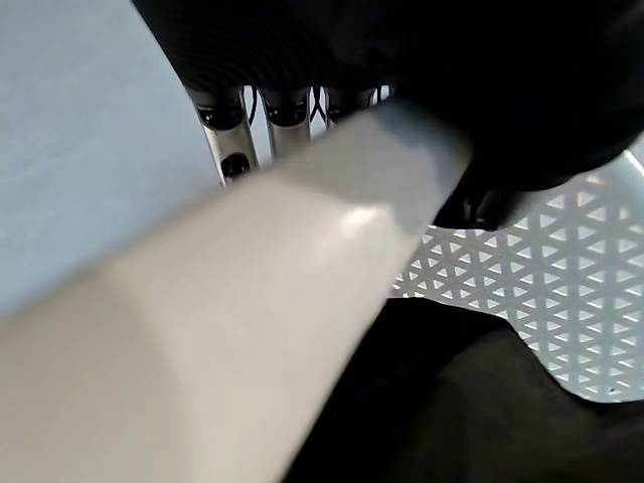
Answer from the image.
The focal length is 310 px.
Is the spot at pixel 331,397 less than 20 centimeters out from the lens? Yes.
Depth of the spot at pixel 129,169 from the viewer? Tell me briefly. I'd say 58.1 centimeters.
How far away from the viewer does the spot at pixel 327,366 sit? Tell me briefly. 7.8 centimeters, roughly.
I need the actual distance from the spot at pixel 263,75 to the spot at pixel 129,169, not the on-screen one. Tell me briefly. 63.7 centimeters
What's the as-the-crow-flies distance from the spot at pixel 290,390 to the spot at pixel 99,450? Tell me briefly. That's roughly 3.7 centimeters.
what is distance of the spot at pixel 99,450 to the camera
Tell me briefly. The depth is 5.4 centimeters.
